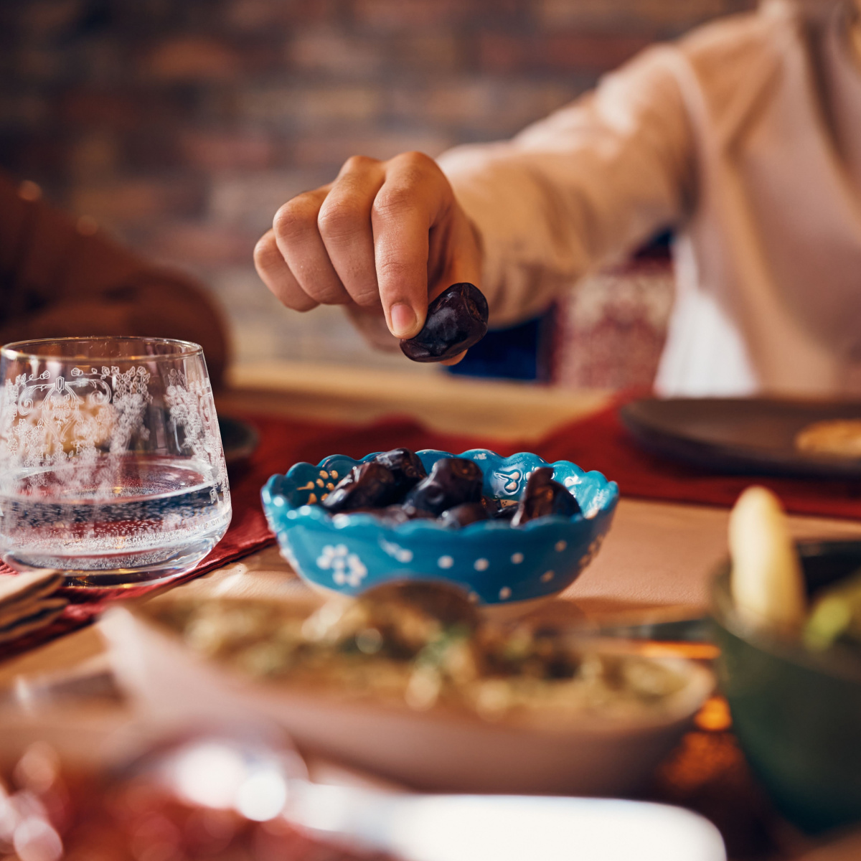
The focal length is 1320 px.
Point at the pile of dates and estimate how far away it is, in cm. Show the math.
Pixel: (442, 492)
Endpoints: (336, 487), (576, 500)
Size in the image = √((576 - 336)² + (500 - 487)²) = 240 px
Physical size ≈ 10.2 cm
Depth = focal length × physical size / size in the image = 1320 × 10.2 / 240 = 56.1 cm
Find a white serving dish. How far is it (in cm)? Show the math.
Pixel: (405, 728)
Endpoints: (116, 672), (654, 763)
Size in the image = √((654 - 116)² + (763 - 672)²) = 546 px
Physical size ≈ 16.5 cm
Depth = focal length × physical size / size in the image = 1320 × 16.5 / 546 = 39.9 cm
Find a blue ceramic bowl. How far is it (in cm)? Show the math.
Pixel: (435, 544)
Endpoints: (270, 526), (603, 534)
Size in the image = √((603 - 270)² + (534 - 526)²) = 333 px
Physical size ≈ 13.3 cm
Depth = focal length × physical size / size in the image = 1320 × 13.3 / 333 = 52.7 cm
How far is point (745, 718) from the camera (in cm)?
41.6
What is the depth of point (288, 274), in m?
0.76
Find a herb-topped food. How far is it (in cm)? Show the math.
Pixel: (425, 655)
Endpoints: (153, 612), (683, 685)
Size in the image = √((683 - 153)² + (685 - 612)²) = 535 px
Physical size ≈ 17.1 cm
Depth = focal length × physical size / size in the image = 1320 × 17.1 / 535 = 42.2 cm
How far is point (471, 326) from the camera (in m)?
0.67
